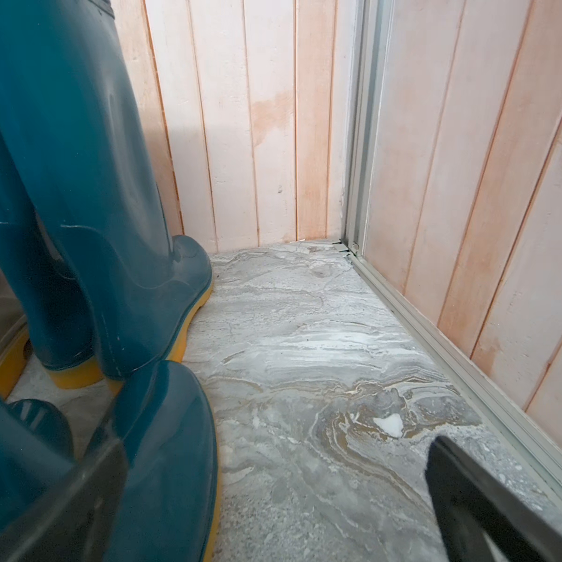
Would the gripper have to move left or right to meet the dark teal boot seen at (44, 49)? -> left
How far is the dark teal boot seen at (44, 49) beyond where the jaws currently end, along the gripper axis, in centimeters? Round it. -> 12 cm
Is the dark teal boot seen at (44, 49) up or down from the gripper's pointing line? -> up
